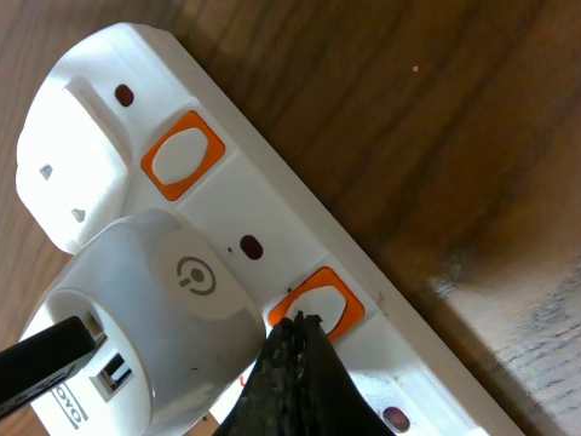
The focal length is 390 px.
Find the distance between the spot at x=419, y=40 and the camera. Measure in centimeters. Roughly is fine.

10

How much distance lies between the spot at x=177, y=122 and the spot at x=116, y=148, point to point (centimeters)? Roughly is fine.

2

Please tell me the depth of the spot at x=396, y=121 as seen from the camera. Measure in centimeters. Roughly is fine.

11

Checking: how far is the spot at x=496, y=211 from my camera right now (centimeters)? Roughly is fine.

10

What depth does the camera see the spot at x=177, y=122 at (centimeters)? Roughly is fine.

11

